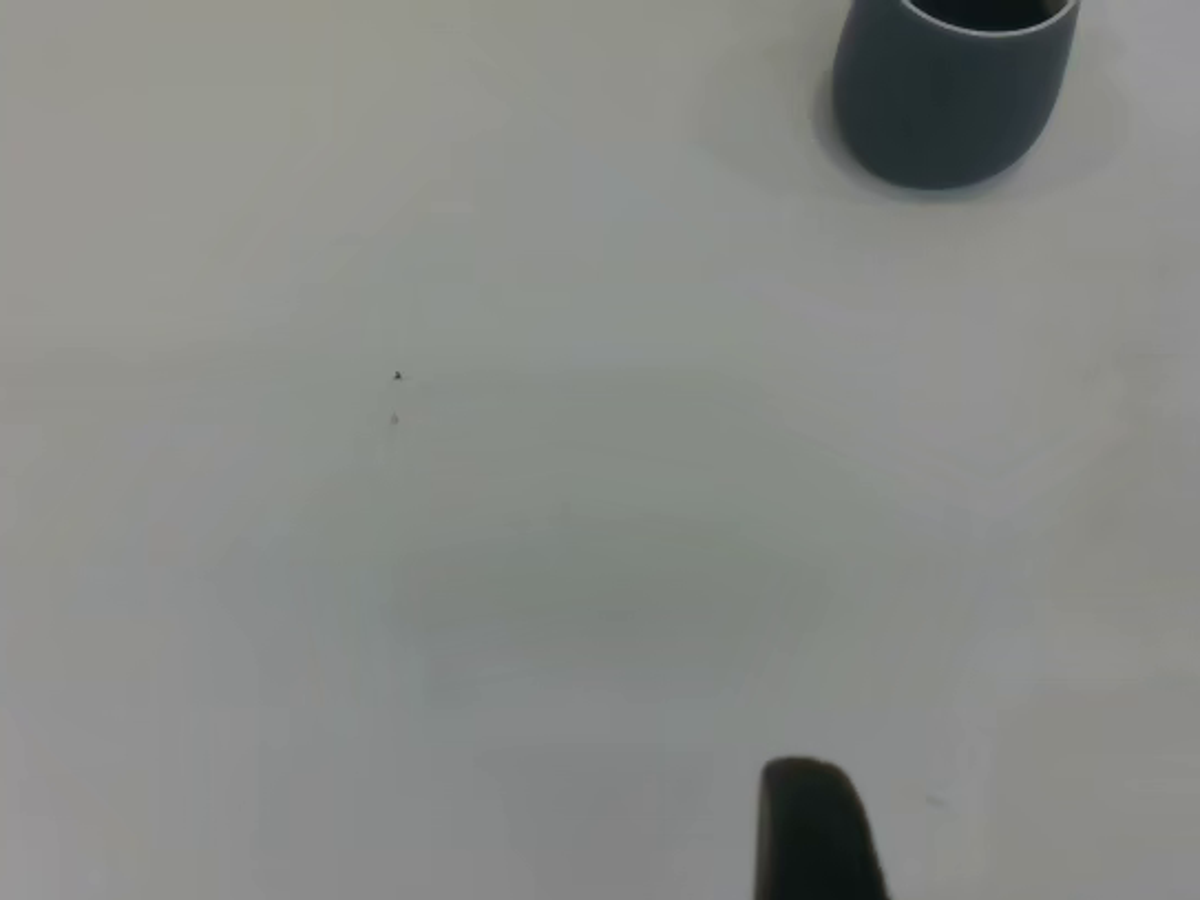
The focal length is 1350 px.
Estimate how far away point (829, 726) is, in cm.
49.9
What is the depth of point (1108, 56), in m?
0.63
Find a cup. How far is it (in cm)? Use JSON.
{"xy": [949, 100], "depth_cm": 54.6}
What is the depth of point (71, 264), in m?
0.59
